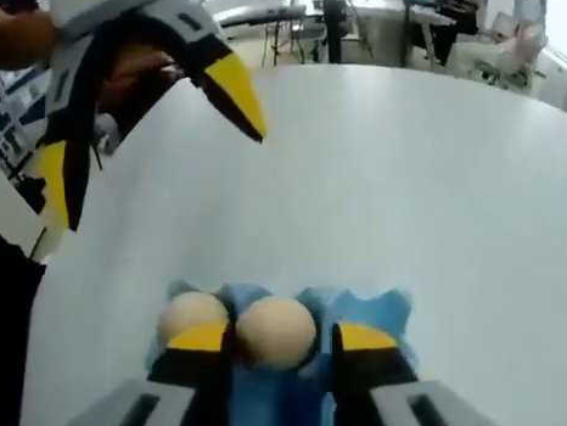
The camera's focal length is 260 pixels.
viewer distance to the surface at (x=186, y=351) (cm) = 8.3
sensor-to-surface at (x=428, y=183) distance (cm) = 25.5
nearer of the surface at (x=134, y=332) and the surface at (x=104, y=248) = surface at (x=134, y=332)
